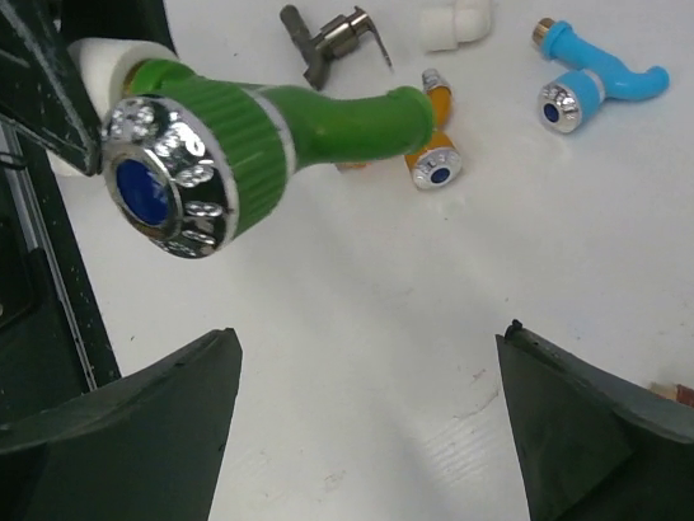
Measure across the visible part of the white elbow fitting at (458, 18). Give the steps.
Actual size: about 6.4 cm
Edges: (421, 38), (491, 2)
Size in the image = sqrt((491 - 421)^2 + (38 - 2)^2) = 79 px
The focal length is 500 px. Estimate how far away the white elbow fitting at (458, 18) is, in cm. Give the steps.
Depth = focal length * actual size / size in the image = 500 * 6.4 / 79 = 40.5 cm
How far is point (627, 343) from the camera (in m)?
0.312
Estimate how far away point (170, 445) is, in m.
0.101
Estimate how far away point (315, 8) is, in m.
0.493
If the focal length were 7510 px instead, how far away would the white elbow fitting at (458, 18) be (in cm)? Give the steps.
Depth = focal length * actual size / size in the image = 7510 * 6.4 / 79 = 608.4 cm
